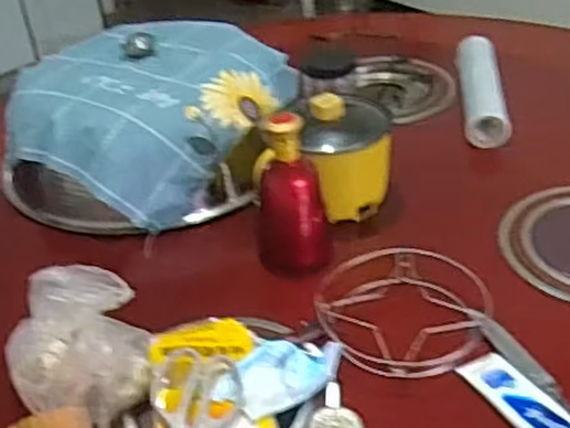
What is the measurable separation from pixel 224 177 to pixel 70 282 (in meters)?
0.398

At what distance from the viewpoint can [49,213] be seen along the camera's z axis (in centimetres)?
116.2

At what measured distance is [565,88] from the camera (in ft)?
4.660

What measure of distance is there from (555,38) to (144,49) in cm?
83.3

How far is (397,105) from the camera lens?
1.333 m

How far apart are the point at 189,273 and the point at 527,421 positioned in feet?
1.604

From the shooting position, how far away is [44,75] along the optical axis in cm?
117.3

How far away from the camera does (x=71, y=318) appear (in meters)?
0.770

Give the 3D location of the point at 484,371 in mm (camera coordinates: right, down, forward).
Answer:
(216, 171, 849)

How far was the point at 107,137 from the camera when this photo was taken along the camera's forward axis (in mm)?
1065

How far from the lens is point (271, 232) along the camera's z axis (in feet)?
3.289

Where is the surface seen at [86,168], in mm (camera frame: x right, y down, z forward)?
(-274, -63, 1064)

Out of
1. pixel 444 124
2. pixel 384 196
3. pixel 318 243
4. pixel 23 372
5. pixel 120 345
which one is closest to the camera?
pixel 23 372

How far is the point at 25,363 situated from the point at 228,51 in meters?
0.627

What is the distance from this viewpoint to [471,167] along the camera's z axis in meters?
1.202

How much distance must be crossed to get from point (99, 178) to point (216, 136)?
17.5cm

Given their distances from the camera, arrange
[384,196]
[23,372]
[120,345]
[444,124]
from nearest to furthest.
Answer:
[23,372] → [120,345] → [384,196] → [444,124]

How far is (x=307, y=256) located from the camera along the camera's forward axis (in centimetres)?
101.1

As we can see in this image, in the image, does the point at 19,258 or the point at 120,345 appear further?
the point at 19,258

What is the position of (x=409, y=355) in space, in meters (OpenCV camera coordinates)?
(0.136, 0.155, 0.854)

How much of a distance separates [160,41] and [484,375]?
72.0 centimetres

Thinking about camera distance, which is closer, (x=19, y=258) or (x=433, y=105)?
(x=19, y=258)
